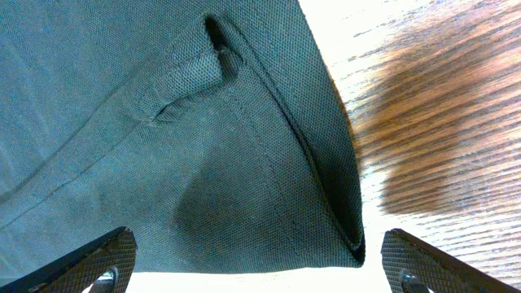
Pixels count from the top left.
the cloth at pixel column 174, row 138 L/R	left
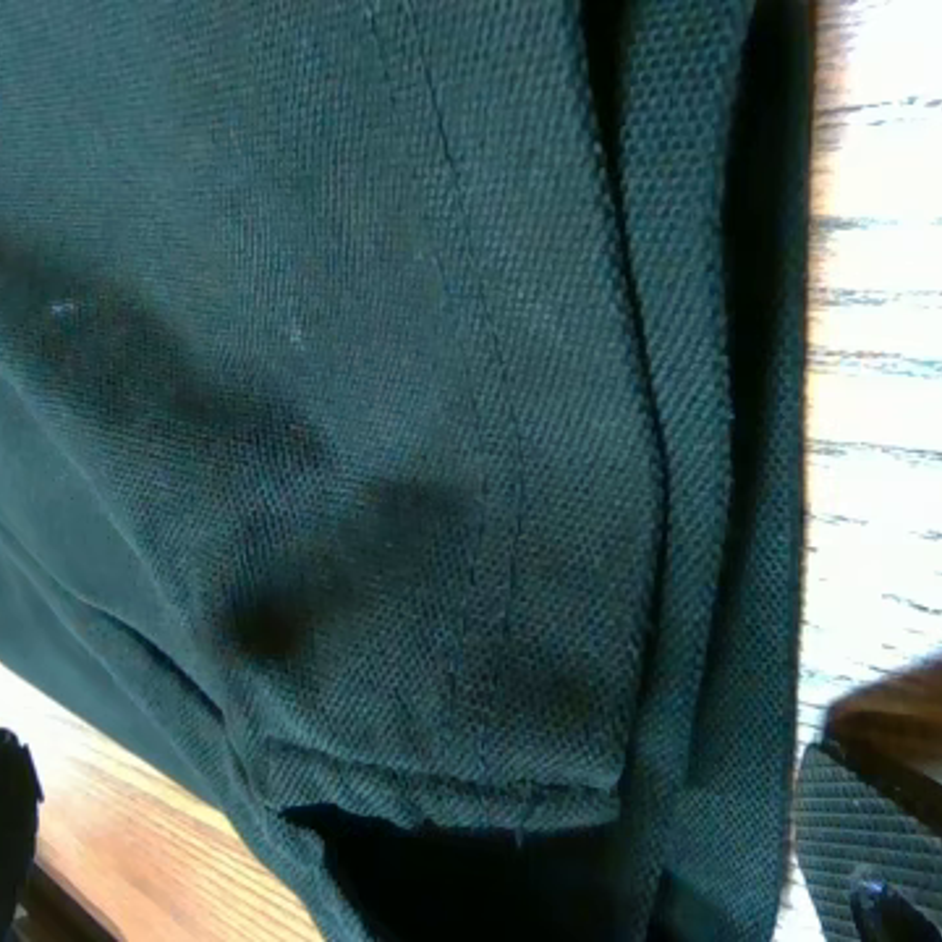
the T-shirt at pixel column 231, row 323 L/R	left
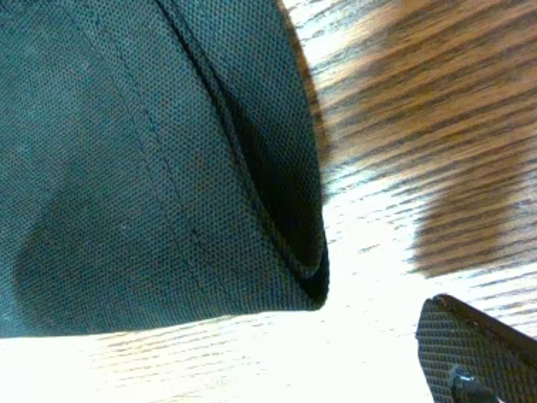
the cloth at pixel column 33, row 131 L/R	left
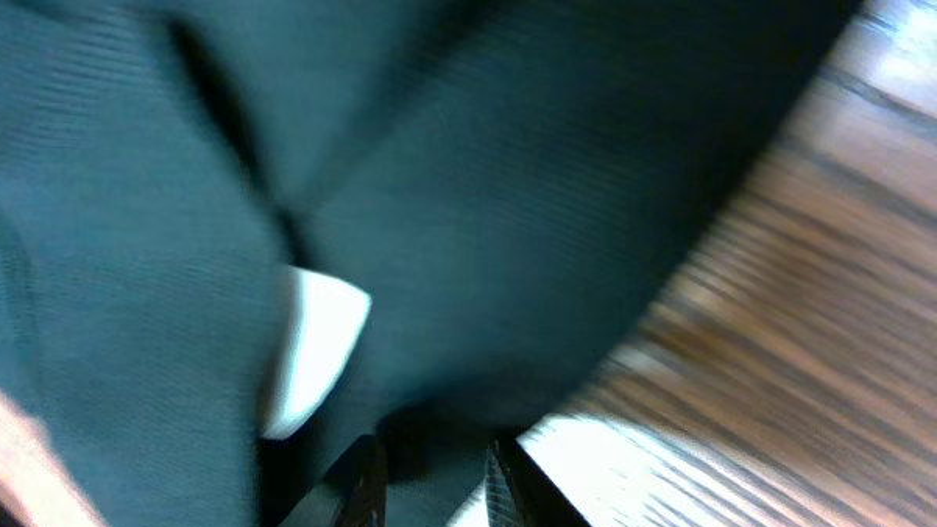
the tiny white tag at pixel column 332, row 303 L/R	left
